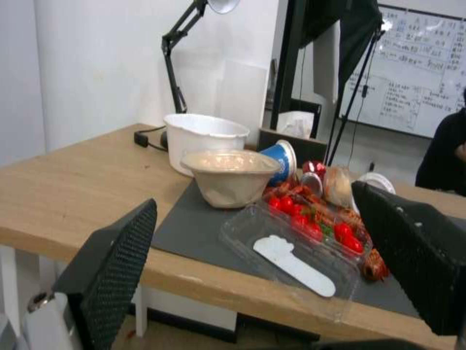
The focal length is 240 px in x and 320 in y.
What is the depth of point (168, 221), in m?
0.39
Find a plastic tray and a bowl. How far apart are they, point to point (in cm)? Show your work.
Plastic tray: at (255, 222), depth ~ 41.2 cm
Bowl: at (232, 178), depth ~ 41.3 cm
Difference in the image plane ~ 7.0 cm
Depth difference = 41.3 - 41.2 = 0.1 cm
Straight-line distance = sqrt(difference in the image plane**2 + depth difference**2) = sqrt(7.0**2 + 0.1**2) = 7.0 cm
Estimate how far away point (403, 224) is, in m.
0.09
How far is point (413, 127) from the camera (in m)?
2.54
